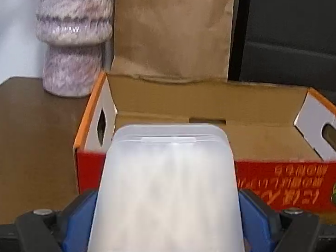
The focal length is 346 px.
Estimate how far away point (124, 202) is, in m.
0.118
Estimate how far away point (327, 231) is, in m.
0.092
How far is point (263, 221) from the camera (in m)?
0.106
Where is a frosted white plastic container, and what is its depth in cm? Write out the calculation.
Pixel: (167, 195)
Edges: (95, 207), (240, 207)
Apparent size = 240 - 95 = 145 px
True size ≈ 5.1 cm
Distance from the camera = focal length * true size / apparent size = 346 * 5.1 / 145 = 12.2 cm
